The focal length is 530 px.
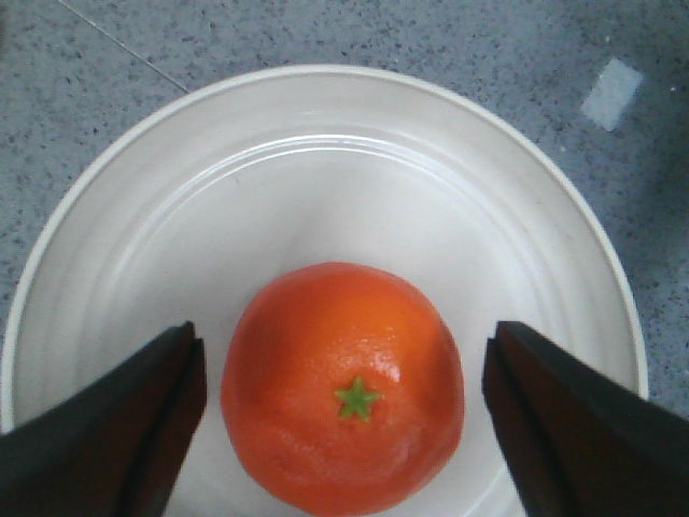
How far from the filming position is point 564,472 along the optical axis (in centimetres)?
8.4

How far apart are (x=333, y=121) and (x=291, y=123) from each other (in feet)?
0.053

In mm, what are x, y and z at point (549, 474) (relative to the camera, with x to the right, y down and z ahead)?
(34, 40, 89)

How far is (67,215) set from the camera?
0.166m

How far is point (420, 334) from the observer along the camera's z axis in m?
0.138

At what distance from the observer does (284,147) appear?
0.203m

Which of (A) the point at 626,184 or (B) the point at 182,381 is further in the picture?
(A) the point at 626,184

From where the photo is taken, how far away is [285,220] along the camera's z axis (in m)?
0.202

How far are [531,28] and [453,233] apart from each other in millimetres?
107

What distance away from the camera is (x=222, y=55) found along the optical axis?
0.721 feet

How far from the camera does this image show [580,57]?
240 mm

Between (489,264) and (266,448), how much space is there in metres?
0.114

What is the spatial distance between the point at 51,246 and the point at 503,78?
0.188m

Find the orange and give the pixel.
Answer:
(341, 389)

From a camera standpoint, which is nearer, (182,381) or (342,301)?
(182,381)

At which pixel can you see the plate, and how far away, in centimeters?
[141,215], 18.5 centimeters

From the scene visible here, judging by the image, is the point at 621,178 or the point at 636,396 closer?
the point at 636,396

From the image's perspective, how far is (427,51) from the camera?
232 mm

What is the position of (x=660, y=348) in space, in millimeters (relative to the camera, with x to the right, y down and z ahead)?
(121, 44, 204)
